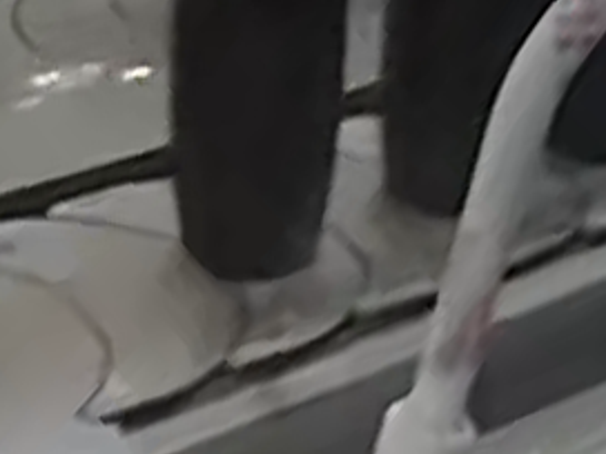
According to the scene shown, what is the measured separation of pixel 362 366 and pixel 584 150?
0.299m

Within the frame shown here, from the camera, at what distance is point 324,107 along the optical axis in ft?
2.666

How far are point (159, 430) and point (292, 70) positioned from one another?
0.181 meters

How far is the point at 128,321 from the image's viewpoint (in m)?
0.808

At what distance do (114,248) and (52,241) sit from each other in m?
0.034

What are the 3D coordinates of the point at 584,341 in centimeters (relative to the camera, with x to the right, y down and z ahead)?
(16.3, 6.7, 99.1)

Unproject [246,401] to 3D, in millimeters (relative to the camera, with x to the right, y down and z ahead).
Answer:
(-25, 77, 744)

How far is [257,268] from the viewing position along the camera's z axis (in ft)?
2.809

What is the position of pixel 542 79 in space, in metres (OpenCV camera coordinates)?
(0.081, -0.050, 0.578)

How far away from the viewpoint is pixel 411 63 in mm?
898

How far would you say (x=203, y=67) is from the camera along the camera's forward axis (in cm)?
81.0

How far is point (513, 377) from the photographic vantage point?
1011 mm

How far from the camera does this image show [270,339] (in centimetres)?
78.5

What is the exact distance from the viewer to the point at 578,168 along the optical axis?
967mm

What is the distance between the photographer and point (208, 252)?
87.0cm

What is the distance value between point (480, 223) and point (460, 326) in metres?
0.037
